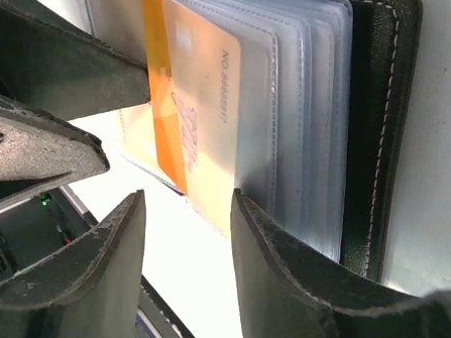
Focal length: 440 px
<question>Operator check: the black card holder at (386, 5) left or right of TCP? Tell me briefly.</question>
<answer>That's right.</answer>
<question>Guess how far the black card holder at (386, 5) is from the lens. Measure in inches. Tell me briefly.</question>
<answer>It's 3.5 inches away.</answer>
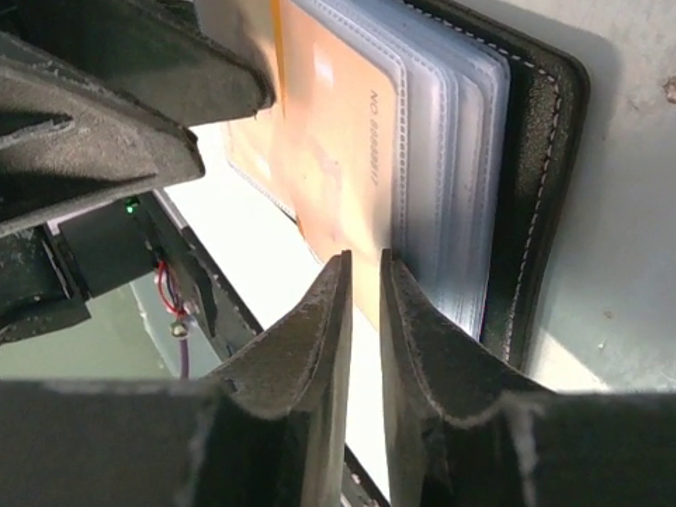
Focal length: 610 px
<question>Operator check: the black card holder at (551, 83) left or right of TCP? Tell me briefly.</question>
<answer>That's right.</answer>
<question>Guess how far the tan card at (339, 91) is from the lens. Measure in inches. Tell me briefly.</question>
<answer>It's 5.5 inches away.</answer>
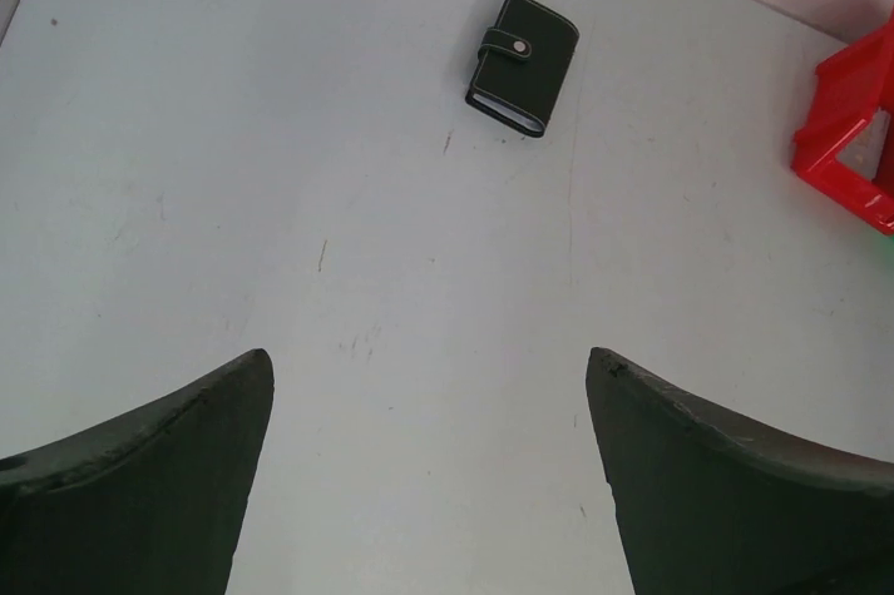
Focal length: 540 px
<question>Operator check: the black card holder at (532, 38) left or right of TCP? Tell me briefly.</question>
<answer>That's right.</answer>
<question>Guess how far the black card holder at (532, 38) is from the lens. Measure in inches. Tell me briefly.</question>
<answer>It's 17.8 inches away.</answer>
